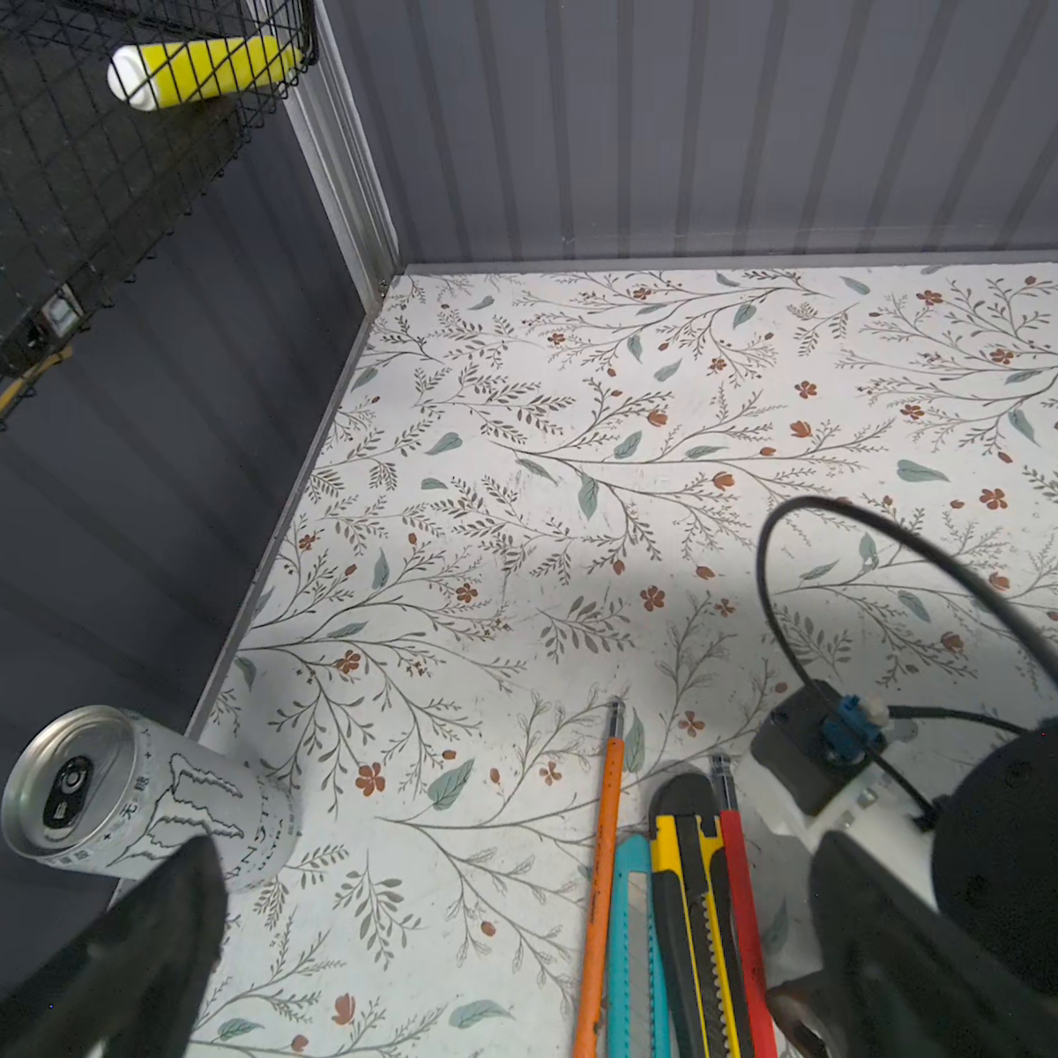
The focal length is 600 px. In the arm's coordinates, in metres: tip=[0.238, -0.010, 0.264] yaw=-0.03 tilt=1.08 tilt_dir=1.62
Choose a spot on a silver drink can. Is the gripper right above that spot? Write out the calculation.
Silver drink can: pixel (144, 796)
Going straight down, the gripper lands at: (587, 942)
Error right in the image: about -0.165 m
Error up in the image: about 0.043 m
Image right, in the arm's axes = (cos(yaw), sin(yaw)) = (cos(-0.03), sin(-0.03)) = (1.000, -0.030)
Image up, in the arm's axes = (-sin(yaw), cos(yaw)) = (0.030, 1.000)
Move = error right * image right + error up * image up = -0.165 * (1.000, -0.030) + 0.043 * (0.030, 1.000) = (-0.164, 0.048) m
Goal = tip + move = (0.238, -0.010) + (-0.164, 0.048) = (0.074, 0.038) m
Length of the move = sqrt((-0.164)^2 + 0.048^2) = 0.171 m
Lined up (within 0.02 m)? 0.171 >= 0.02, so no
